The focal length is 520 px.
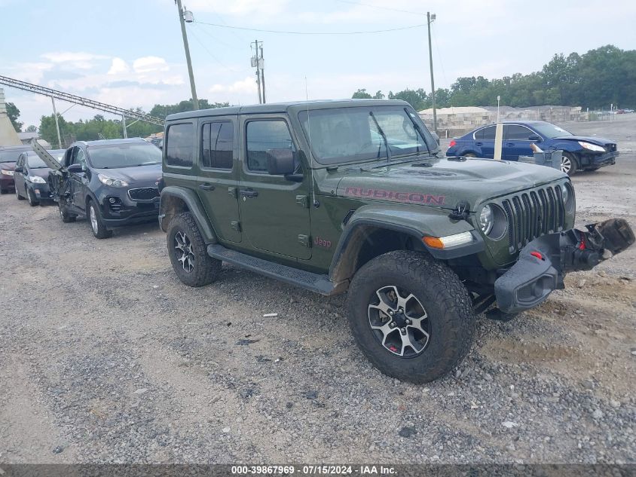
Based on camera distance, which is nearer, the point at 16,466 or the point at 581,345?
the point at 16,466

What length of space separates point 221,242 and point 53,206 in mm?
10608

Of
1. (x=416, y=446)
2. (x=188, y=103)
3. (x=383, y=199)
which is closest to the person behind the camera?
(x=416, y=446)

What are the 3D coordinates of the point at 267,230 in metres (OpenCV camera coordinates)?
(-0.47, -0.08, 4.87)

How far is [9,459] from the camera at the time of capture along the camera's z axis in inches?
126

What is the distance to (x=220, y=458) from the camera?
3.07m

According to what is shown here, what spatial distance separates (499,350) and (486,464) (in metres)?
1.36

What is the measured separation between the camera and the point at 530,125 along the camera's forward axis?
13.6 metres

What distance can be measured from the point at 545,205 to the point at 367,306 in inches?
59.8

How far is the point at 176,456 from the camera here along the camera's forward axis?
3119 millimetres

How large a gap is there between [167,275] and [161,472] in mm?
4115

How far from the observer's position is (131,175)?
930 cm

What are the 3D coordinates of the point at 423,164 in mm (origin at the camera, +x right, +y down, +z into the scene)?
(920, -642, 4520)

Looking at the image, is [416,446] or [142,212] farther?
[142,212]

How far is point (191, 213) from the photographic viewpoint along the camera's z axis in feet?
19.2

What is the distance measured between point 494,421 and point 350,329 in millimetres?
1197

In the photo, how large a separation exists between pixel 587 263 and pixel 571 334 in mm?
932

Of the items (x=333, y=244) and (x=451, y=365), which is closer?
(x=451, y=365)

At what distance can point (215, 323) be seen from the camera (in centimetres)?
512

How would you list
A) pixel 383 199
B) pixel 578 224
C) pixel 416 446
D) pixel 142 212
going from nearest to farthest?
pixel 416 446 < pixel 383 199 < pixel 578 224 < pixel 142 212

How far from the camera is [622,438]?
2.96 metres

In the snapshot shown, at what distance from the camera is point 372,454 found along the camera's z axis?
119 inches

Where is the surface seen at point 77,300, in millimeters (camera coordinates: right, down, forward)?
(-2821, 726, 6111)
